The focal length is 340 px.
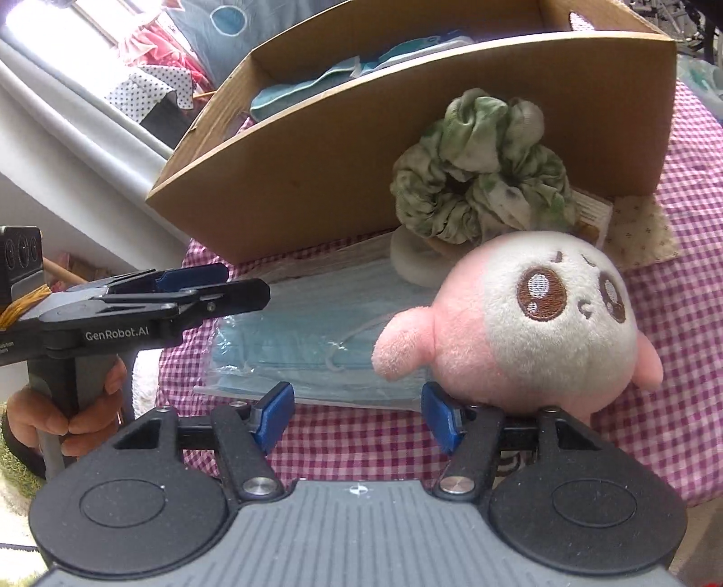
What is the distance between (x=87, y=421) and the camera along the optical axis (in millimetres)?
131

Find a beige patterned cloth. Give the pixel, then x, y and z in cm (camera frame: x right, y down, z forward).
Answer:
(641, 230), at (16.5, -4.5, 14.3)

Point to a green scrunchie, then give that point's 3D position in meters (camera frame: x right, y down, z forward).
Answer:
[479,171], at (0.049, -0.056, 0.125)

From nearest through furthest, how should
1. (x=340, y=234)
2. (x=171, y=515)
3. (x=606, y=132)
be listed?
1. (x=171, y=515)
2. (x=606, y=132)
3. (x=340, y=234)

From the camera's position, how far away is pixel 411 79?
0.13 metres

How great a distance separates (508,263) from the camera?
0.10 meters

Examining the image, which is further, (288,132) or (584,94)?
(288,132)

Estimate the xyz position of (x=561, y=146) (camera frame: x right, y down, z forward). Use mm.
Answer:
(110, -88, 145)

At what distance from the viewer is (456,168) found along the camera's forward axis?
0.439 ft

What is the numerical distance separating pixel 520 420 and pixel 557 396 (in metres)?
0.01

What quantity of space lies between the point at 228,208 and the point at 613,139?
0.847ft

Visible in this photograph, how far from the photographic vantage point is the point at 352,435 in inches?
7.13

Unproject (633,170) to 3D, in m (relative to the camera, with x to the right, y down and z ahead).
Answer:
(0.166, -0.083, 0.142)

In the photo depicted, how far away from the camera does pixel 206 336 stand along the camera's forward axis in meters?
0.28

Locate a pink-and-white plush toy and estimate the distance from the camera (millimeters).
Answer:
(528, 320), 95 millimeters

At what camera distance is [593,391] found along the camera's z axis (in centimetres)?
9.0

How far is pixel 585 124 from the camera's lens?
5.01 inches

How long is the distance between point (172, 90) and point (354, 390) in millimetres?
1491

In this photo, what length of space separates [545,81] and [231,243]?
10.14 inches
